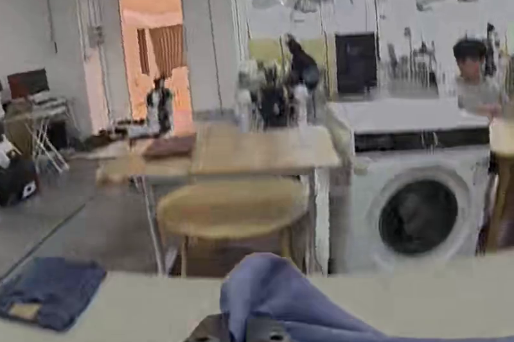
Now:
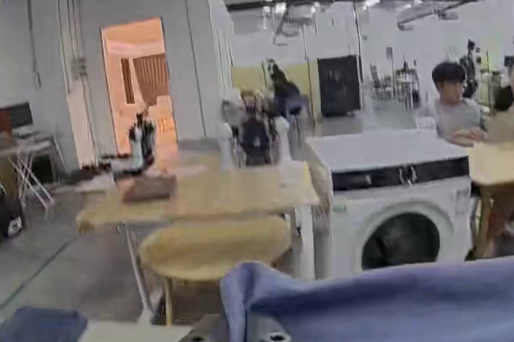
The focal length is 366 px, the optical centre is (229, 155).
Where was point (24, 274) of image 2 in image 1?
[38, 235]
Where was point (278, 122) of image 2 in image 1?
[298, 90]
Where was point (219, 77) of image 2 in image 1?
[236, 49]
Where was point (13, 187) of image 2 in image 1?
[27, 151]
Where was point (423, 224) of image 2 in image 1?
[441, 191]
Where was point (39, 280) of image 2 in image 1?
[53, 240]
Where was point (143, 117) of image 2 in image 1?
[160, 82]
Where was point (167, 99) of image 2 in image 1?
[183, 70]
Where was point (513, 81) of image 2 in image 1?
out of view
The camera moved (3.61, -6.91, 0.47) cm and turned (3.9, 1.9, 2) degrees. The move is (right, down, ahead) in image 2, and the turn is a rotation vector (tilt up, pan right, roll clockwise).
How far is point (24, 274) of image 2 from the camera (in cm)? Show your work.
Same point in image 1: (38, 235)
Lens distortion: too large to triangulate
Estimated depth ≈ 239.7 cm
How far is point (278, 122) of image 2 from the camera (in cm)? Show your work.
Same point in image 1: (298, 90)
Lens distortion: small
Corrected for the turn = (298, 90) rotated by (-3.9, -1.9, -2) degrees = (283, 114)
Parallax in y = 114 - 122 = -8 px, too small to triangulate
Estimated depth ≈ 271.3 cm
